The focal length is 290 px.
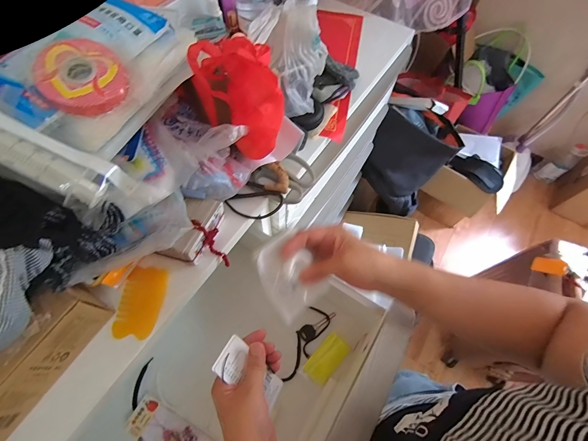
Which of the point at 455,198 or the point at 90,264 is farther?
the point at 455,198

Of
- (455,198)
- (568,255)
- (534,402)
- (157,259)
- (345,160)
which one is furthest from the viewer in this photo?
(455,198)

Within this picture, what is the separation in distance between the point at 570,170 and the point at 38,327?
7.124 feet

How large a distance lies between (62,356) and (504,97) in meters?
1.716

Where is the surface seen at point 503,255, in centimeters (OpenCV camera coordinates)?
(115.5, 19.2, 160.1)

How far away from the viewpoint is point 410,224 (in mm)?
1136

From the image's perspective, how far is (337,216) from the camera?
1.202m

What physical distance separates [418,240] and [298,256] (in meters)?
0.959

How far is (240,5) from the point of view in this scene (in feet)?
1.646

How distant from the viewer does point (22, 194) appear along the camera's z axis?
0.269 metres

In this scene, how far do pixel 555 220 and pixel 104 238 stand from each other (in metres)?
2.139

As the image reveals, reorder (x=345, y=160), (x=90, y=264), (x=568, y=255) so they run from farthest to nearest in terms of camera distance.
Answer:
(x=568, y=255), (x=345, y=160), (x=90, y=264)

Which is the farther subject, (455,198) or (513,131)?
(513,131)

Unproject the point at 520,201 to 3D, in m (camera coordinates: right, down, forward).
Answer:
(1.320, -0.110, 1.687)

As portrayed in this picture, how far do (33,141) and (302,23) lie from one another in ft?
1.157

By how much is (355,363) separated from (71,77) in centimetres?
52.8

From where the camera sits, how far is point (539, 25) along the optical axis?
1392 millimetres

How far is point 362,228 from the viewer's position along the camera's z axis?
1139 mm

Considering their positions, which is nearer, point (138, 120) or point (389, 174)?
point (138, 120)

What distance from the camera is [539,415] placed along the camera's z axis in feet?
0.702

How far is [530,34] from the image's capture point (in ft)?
4.773

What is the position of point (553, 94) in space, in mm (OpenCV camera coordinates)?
(1342, -655, 1501)

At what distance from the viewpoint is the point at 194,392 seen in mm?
506
